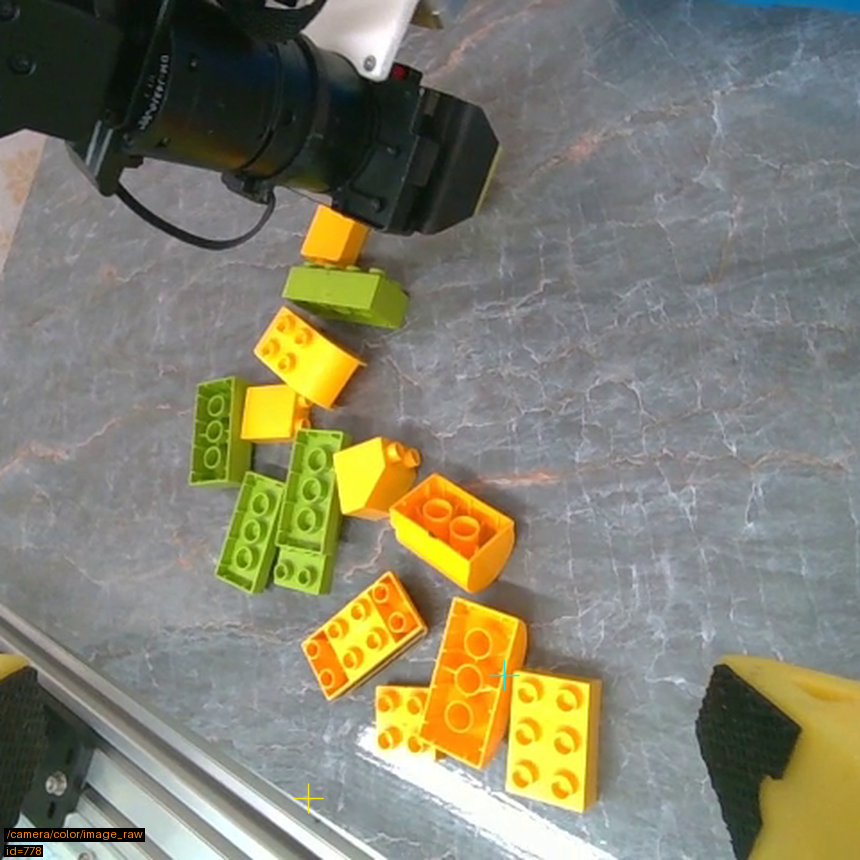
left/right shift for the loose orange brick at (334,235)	Left: 2.0 cm
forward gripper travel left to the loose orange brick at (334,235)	34.7 cm
